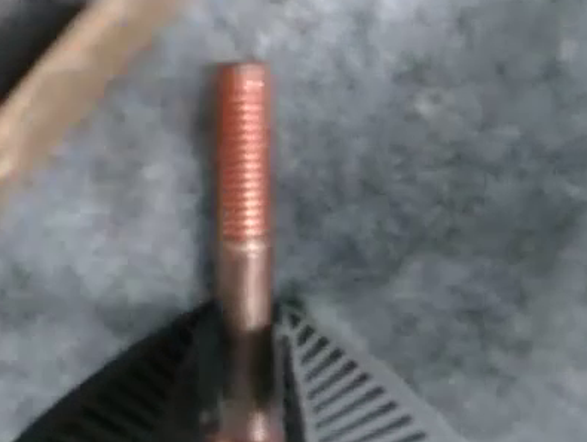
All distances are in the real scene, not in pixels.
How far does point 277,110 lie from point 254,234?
21 mm

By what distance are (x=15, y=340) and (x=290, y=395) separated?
5.9 centimetres

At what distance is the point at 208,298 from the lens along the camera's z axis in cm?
12.2

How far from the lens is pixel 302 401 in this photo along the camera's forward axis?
0.318 ft

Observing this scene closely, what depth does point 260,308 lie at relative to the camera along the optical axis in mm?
112

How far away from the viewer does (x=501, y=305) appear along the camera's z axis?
0.394 feet

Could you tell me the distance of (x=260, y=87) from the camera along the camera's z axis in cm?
10.7

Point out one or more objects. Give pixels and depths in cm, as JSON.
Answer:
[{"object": "copper bolt", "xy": [244, 179], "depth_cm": 10.7}, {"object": "cardboard box", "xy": [55, 69], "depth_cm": 6.6}]

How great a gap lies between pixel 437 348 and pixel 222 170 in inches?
2.01

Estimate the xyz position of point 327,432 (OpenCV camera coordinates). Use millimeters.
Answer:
(5, 28, 91)

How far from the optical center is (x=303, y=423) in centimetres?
9.3

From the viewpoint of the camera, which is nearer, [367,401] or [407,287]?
[367,401]

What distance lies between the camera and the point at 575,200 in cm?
11.4

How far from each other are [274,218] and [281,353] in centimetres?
2.3

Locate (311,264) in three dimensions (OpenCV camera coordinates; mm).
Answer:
(3, 8, 120)

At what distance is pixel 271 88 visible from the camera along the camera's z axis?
11.1 centimetres
